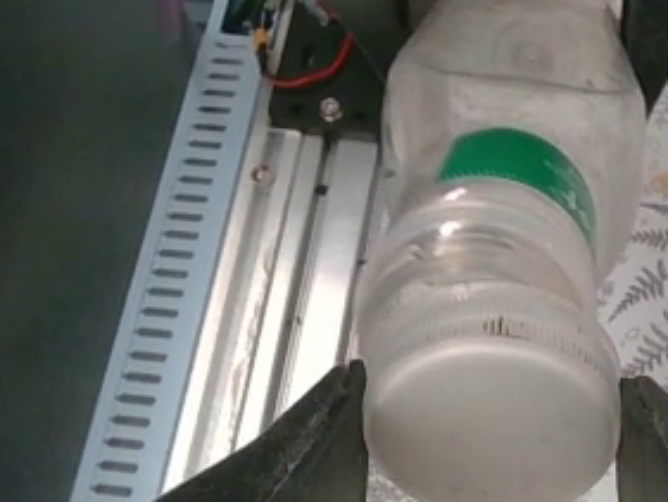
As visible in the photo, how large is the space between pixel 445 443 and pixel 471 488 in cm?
1.0

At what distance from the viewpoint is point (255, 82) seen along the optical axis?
1.783 feet

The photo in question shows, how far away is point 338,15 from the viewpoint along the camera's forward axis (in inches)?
9.63

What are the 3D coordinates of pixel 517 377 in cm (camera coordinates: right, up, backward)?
(2.6, -1.8, -12.9)

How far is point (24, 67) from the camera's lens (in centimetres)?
57.0

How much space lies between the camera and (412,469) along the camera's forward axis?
0.141 m

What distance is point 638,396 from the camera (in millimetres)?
128

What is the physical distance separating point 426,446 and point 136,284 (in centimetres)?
38.0

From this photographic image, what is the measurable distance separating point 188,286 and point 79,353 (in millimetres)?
61

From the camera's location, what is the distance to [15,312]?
50.4 cm

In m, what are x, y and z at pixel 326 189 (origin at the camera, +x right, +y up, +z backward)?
(-0.002, 0.033, -0.513)

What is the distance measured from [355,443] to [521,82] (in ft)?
0.339

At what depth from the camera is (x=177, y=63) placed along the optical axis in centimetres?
55.8

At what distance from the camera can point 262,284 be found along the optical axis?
1.608ft

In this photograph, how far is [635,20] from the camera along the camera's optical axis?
227 millimetres

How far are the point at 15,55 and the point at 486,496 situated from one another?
1.639 feet

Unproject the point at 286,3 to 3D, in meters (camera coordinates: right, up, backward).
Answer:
(-0.025, 0.144, -0.564)
